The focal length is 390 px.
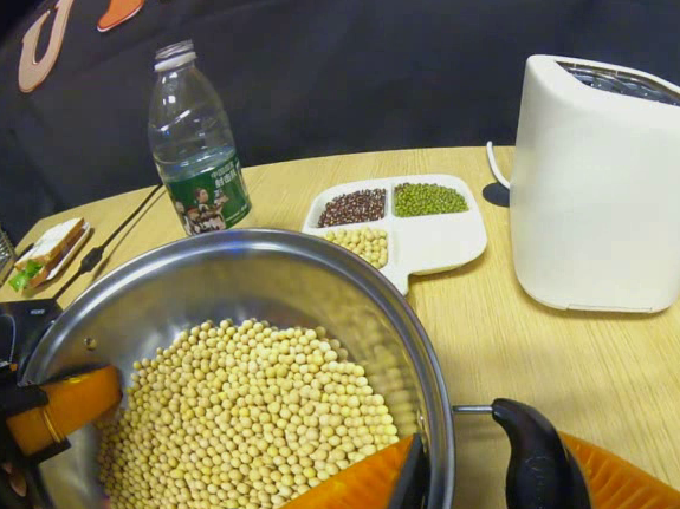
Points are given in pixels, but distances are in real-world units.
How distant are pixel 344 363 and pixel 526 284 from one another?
0.129 meters

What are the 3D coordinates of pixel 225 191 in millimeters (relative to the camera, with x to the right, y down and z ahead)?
(-85, -52, 272)

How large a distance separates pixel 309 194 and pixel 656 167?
35.2 centimetres

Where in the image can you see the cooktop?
(11, 328)

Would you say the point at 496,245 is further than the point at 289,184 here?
No

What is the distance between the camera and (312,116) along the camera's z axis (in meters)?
0.554

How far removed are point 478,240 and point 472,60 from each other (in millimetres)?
347

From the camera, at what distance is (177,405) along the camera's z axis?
212mm

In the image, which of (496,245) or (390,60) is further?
(390,60)

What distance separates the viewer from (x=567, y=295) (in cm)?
21.2

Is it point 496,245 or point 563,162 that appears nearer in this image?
point 563,162

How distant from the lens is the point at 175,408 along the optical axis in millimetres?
211

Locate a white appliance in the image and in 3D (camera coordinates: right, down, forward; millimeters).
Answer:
[615, 182], at (132, -47, 157)

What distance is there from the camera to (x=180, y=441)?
0.630ft

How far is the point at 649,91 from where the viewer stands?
0.210 m

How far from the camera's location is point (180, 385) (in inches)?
8.87

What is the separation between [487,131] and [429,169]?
0.165 meters

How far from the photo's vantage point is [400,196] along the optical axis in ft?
1.213

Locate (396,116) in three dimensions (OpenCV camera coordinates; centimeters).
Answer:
(6.9, -23.0, 53.6)
